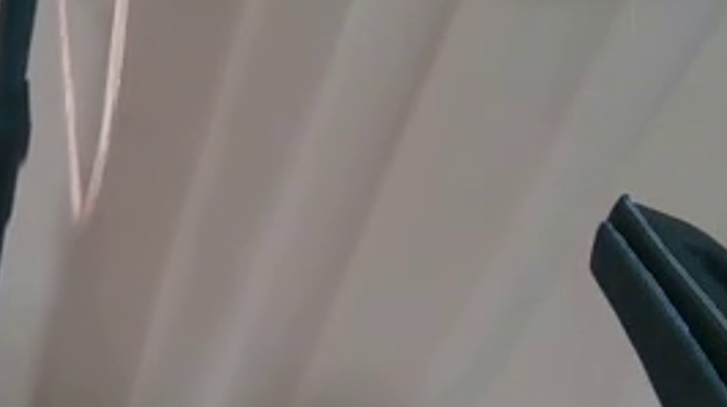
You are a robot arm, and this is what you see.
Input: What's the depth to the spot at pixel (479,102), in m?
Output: I'd say 0.761 meters.
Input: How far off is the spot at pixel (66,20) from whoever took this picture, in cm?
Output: Around 64.5 centimeters.
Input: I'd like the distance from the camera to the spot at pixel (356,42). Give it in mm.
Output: It's 703 millimeters away.
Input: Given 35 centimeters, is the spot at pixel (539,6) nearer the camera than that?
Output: No.
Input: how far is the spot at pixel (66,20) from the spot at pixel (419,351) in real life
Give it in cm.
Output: Around 49.3 centimeters, point to point.
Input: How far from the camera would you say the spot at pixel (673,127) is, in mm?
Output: It's roughly 803 millimeters from the lens.
